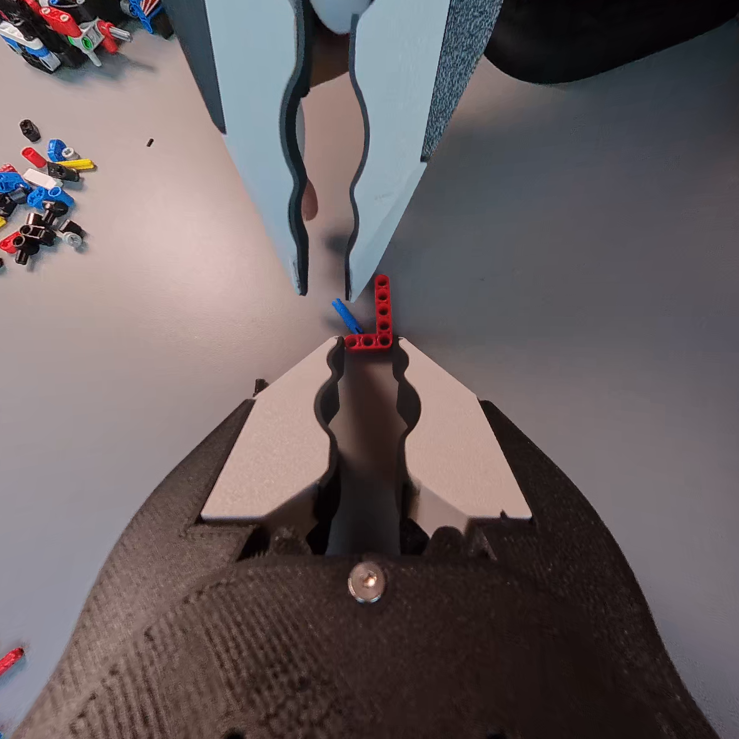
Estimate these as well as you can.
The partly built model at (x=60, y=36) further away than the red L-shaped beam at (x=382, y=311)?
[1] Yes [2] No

[1] Yes

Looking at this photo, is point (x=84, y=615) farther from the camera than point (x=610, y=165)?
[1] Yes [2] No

[2] No

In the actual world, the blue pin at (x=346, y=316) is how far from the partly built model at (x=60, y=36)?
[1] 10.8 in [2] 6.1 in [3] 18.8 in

[1] 10.8 in

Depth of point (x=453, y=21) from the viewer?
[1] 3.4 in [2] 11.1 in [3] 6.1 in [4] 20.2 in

[1] 3.4 in

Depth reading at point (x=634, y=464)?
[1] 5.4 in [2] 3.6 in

[1] 5.4 in

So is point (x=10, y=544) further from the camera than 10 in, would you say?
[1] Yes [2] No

[2] No

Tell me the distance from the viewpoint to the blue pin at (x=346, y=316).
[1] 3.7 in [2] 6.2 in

[2] 6.2 in

